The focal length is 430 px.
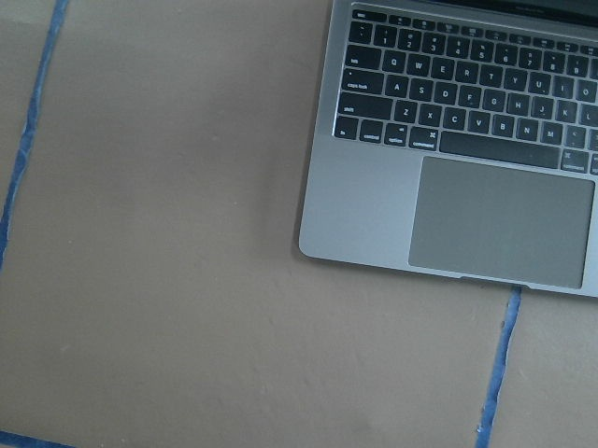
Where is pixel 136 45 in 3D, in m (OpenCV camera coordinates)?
(-0.126, -0.141, 0.338)

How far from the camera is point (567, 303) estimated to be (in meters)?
0.341

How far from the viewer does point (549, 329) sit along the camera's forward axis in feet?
1.116

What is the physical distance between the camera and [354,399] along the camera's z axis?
13.19 inches

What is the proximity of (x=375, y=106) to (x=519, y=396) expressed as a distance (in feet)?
0.826

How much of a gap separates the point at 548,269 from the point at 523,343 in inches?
2.39

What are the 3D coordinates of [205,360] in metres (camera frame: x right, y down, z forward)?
(-0.072, 0.103, 0.334)

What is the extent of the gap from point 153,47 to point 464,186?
26.5cm

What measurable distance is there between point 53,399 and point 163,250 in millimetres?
140

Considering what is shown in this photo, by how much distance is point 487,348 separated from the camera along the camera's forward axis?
33.9 centimetres

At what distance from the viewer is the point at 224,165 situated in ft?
1.107

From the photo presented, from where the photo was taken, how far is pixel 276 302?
1.102ft

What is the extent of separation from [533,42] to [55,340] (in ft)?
1.433

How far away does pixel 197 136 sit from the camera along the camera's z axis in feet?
1.107

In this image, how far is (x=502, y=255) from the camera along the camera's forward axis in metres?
0.336

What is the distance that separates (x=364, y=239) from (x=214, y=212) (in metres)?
0.118

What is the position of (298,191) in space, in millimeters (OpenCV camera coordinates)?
(-1, -27, 338)

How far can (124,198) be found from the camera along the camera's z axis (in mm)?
335
